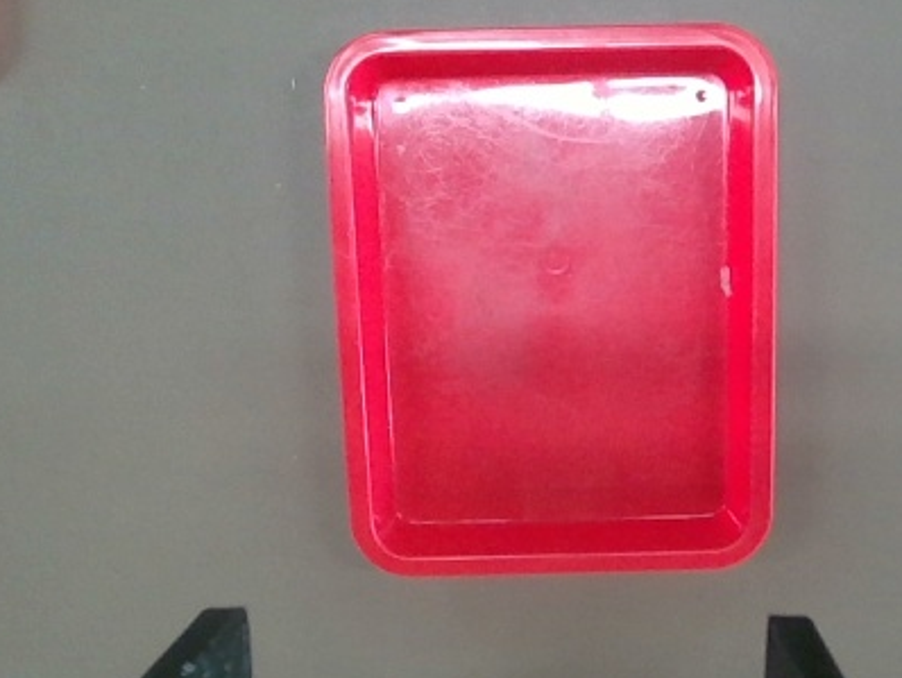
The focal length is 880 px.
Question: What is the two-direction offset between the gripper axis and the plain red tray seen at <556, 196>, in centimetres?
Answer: right by 0.3 centimetres, up by 8.8 centimetres

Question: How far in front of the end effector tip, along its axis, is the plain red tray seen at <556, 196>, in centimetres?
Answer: 39.7 centimetres

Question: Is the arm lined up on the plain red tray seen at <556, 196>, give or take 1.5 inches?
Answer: no

